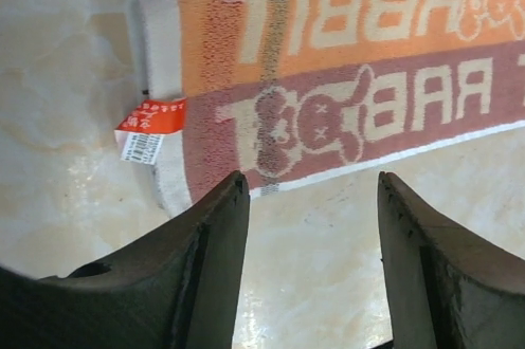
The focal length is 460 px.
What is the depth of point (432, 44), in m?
0.300
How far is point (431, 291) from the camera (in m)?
0.081
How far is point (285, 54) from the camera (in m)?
0.244
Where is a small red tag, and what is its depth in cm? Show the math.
Position in the image: (160, 116)
Endpoints: (125, 118), (186, 115)
Size in the image = sqrt((186 - 125)**2 + (118 - 115)**2) = 61 px
Actual size ~ 2.6 cm
Depth = focal length * actual size / size in the image = 460 * 2.6 / 61 = 19.6 cm
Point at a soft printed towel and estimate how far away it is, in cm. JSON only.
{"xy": [349, 61], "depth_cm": 27.2}
